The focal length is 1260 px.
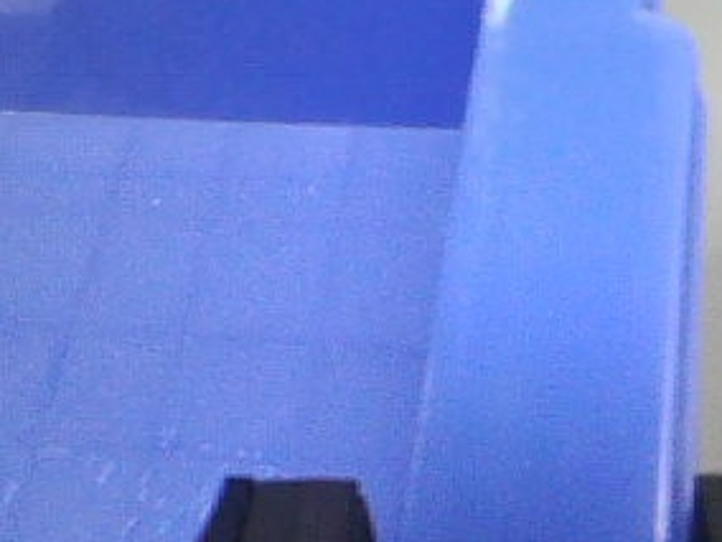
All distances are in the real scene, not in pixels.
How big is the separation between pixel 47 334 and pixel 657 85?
0.238 metres

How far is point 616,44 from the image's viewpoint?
0.348 ft

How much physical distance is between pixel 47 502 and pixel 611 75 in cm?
21.9

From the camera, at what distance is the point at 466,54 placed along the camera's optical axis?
1.008ft

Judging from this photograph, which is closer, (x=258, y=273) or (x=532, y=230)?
(x=532, y=230)

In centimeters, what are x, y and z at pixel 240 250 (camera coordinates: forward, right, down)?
(32.2, -3.0, -0.5)

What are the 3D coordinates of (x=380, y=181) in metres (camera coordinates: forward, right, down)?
(0.327, 0.005, -0.023)

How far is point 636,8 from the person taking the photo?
10.8 cm

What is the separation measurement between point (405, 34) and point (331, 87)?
0.096ft

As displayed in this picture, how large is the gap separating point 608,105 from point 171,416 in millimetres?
213

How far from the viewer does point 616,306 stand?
0.311ft

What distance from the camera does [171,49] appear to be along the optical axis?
0.291 meters

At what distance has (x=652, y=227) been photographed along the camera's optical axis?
0.097 m

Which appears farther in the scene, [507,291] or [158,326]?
[158,326]

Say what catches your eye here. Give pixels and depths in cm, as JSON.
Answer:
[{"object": "blue bin", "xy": [54, 362], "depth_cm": 31.3}]

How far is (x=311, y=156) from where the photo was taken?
0.333 meters

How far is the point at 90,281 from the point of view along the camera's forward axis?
1.061 feet
